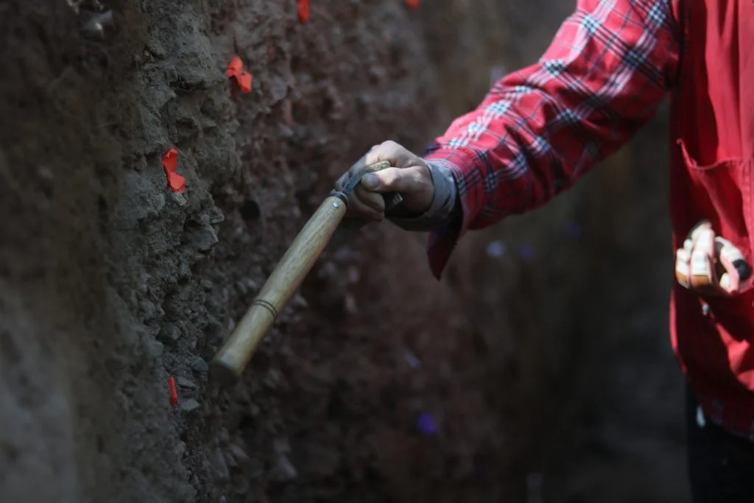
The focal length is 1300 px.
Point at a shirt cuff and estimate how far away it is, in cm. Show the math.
Location: (437, 202)
Opposite edges: (416, 230), (451, 171)
Size in the image = √((451 − 416)² + (230 − 171)²) = 69 px
Actual size ≈ 7.0 cm
Depth = focal length × actual size / size in the image = 1300 × 7.0 / 69 = 131.9 cm
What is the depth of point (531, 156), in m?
1.372
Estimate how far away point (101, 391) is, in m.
1.127
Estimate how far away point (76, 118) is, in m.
1.122
